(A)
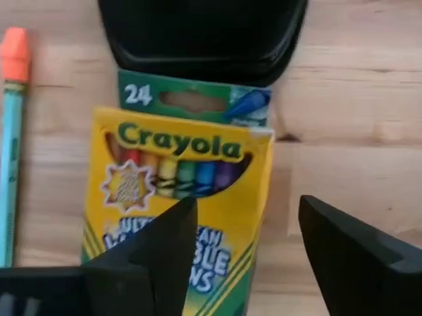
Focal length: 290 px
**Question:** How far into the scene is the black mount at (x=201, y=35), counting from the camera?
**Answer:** The depth is 127 mm.

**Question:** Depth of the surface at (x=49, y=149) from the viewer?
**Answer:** Roughly 152 mm.

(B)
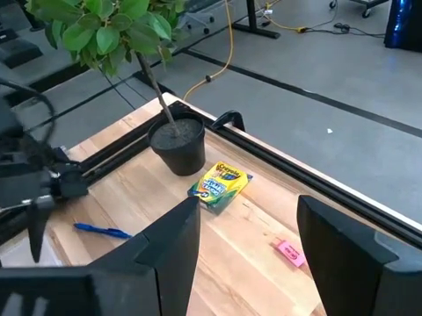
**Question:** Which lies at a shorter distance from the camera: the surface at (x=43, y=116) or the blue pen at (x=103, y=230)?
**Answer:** Should be the blue pen at (x=103, y=230).

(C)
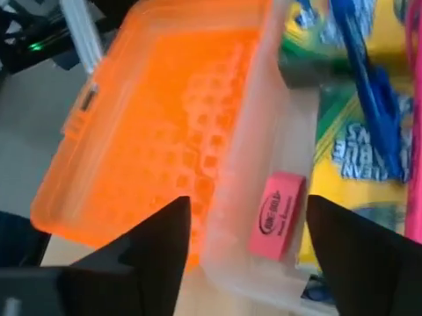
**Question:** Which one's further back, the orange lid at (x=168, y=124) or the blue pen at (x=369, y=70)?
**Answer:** I think the orange lid.

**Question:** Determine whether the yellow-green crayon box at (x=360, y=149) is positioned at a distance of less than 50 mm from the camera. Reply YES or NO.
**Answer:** NO

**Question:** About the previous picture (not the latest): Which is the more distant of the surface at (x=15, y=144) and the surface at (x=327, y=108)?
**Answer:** I'd go with the surface at (x=327, y=108).

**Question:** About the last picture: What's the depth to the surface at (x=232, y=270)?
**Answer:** Depth: 153 mm.

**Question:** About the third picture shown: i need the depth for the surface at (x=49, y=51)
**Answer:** I'd say 475 mm.

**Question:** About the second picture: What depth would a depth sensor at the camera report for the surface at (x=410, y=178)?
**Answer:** Roughly 1479 mm.

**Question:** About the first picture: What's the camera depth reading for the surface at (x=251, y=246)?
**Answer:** I'd say 111 mm.

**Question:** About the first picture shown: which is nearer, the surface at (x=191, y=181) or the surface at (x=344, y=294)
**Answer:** The surface at (x=344, y=294) is closer to the camera.

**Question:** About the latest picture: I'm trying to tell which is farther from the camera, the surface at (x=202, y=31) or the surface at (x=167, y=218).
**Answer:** The surface at (x=202, y=31) is more distant.

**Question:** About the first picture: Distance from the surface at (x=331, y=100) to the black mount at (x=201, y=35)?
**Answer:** Somewhere around 66 mm.

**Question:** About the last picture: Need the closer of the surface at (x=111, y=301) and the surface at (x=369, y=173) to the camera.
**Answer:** The surface at (x=111, y=301) is the nearer one.

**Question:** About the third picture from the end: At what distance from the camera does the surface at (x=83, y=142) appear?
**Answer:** About 149 mm.

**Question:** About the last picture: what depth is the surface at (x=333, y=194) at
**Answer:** The camera is 122 mm from the surface at (x=333, y=194).

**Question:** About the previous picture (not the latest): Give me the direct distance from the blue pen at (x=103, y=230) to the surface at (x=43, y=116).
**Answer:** About 2693 mm, straight-line.

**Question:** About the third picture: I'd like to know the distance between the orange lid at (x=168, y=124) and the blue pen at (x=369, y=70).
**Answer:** My estimate is 145 mm.

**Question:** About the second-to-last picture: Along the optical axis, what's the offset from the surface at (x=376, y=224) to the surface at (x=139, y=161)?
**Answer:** Around 250 mm deeper.

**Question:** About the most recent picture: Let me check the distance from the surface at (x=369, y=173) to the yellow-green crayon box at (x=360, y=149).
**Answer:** 12 mm

